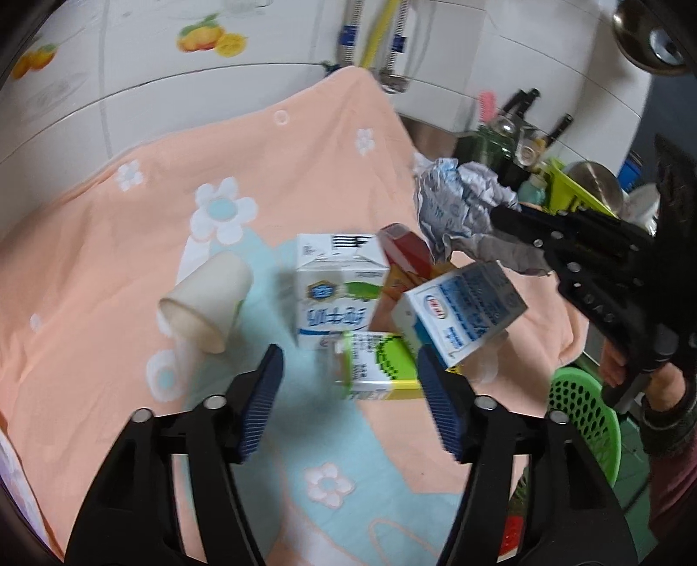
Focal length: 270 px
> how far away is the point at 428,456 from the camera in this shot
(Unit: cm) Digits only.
19.2
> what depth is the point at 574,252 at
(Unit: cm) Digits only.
10.9
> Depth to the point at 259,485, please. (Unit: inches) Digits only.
6.1
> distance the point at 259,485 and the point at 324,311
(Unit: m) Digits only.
0.155
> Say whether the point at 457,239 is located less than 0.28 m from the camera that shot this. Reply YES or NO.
YES
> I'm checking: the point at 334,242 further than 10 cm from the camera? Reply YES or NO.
YES
